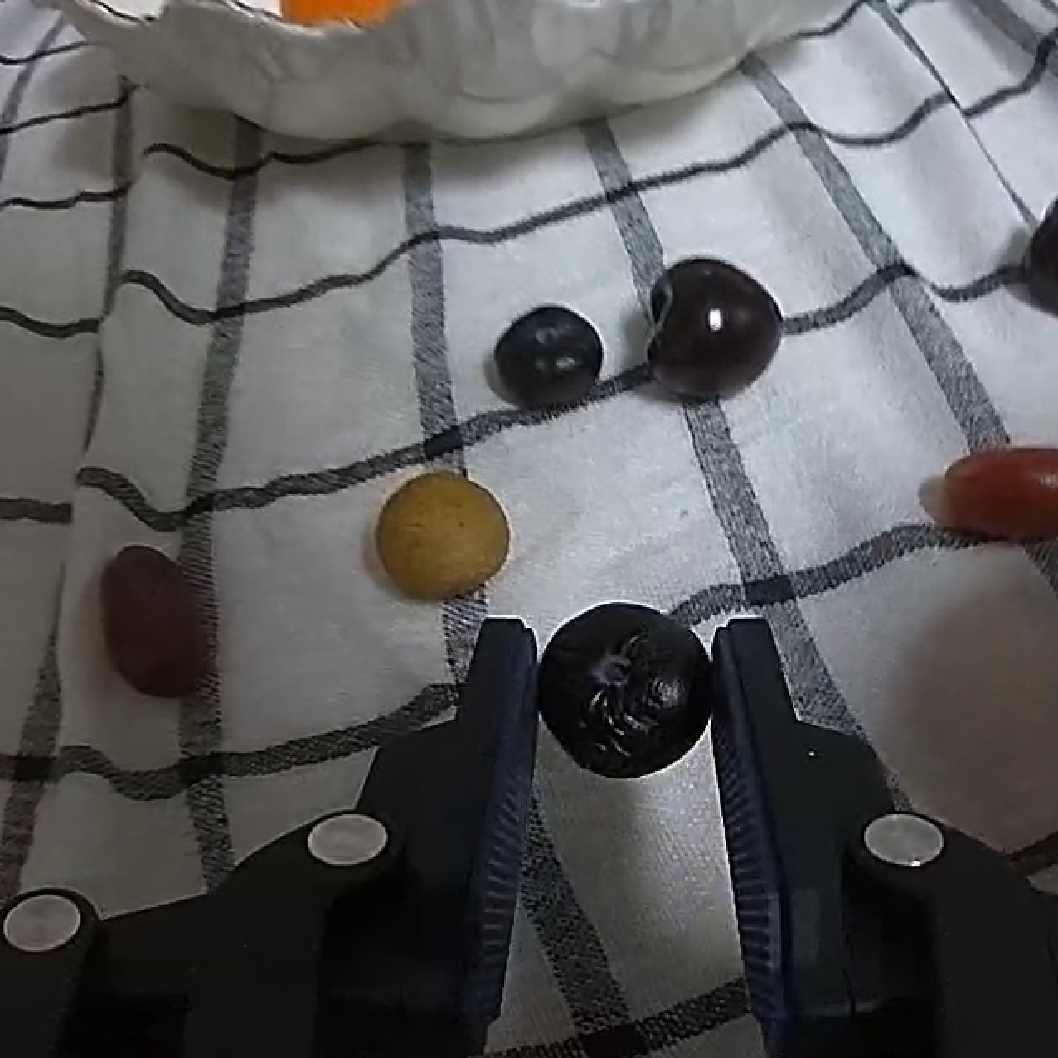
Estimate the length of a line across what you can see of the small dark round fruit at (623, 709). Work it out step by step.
Real size ~ 2.2 cm
Opposite edges: (623, 604), (623, 778)
Size in the image = 778 - 604 = 174 px
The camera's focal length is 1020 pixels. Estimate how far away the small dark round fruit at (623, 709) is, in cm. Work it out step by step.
Depth = focal length * real size / size in the image = 1020 * 2.2 / 174 = 12.9 cm
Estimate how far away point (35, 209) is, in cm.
27.5
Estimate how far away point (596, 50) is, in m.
0.223
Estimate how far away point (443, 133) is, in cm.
25.4
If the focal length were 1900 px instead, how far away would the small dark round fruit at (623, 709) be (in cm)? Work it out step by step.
Depth = focal length * real size / size in the image = 1900 * 2.2 / 174 = 24.0 cm
